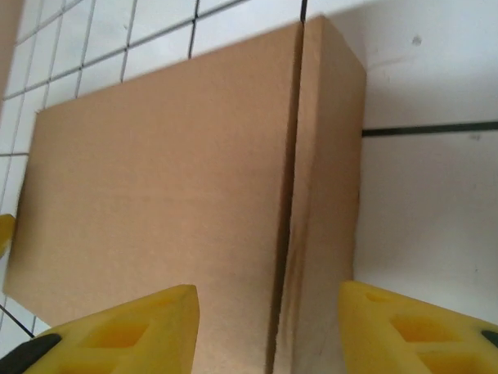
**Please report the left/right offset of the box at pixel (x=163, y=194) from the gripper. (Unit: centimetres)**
4.8 centimetres left

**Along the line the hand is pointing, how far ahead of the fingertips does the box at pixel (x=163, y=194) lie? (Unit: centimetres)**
approx. 6.6 centimetres

